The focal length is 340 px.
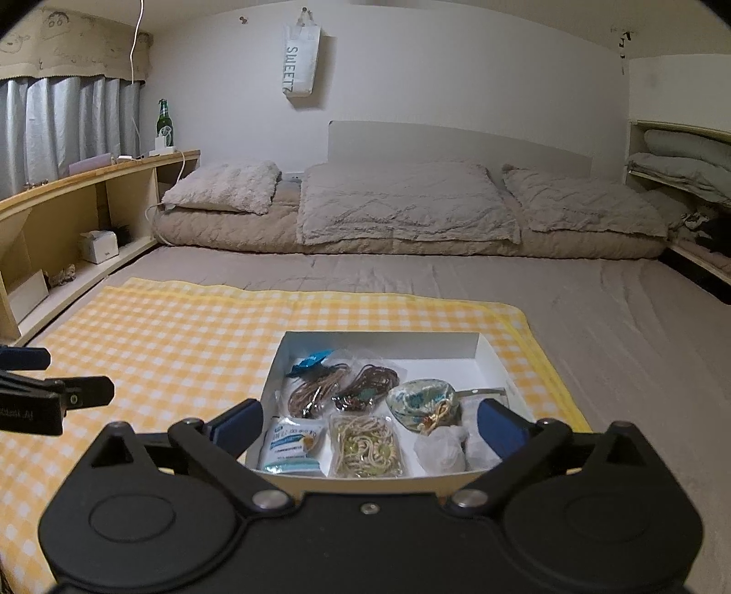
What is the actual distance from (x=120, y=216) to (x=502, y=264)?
133.4 centimetres

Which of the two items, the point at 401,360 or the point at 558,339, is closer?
the point at 401,360

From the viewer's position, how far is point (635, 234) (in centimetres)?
99.3

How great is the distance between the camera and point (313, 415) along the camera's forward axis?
41.3cm

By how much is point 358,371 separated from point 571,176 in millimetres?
1280

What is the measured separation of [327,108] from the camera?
1140 mm

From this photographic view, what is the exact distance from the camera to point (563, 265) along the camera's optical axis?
3.176 ft

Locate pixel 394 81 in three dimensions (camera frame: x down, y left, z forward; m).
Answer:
(-0.914, -0.077, 1.088)

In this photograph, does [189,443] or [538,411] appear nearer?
[189,443]

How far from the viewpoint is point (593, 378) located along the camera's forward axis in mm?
494

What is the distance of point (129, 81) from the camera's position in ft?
2.921

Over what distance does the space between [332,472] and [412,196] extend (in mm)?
912

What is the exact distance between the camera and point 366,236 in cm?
98.8

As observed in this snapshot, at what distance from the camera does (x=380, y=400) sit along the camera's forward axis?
0.448m

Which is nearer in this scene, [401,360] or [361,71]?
[401,360]

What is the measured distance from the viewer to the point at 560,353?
564mm

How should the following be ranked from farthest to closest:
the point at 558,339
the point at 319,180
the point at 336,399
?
the point at 319,180
the point at 558,339
the point at 336,399

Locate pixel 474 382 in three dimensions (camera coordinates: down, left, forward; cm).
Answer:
(10.0, -15.3, 49.6)

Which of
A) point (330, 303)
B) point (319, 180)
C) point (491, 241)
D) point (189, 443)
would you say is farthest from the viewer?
point (319, 180)

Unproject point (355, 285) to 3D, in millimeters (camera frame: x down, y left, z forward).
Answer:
(-74, 43, 796)

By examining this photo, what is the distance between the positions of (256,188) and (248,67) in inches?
23.44

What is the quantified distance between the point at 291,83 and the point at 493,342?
1.107 metres

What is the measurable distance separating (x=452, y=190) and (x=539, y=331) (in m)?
0.622
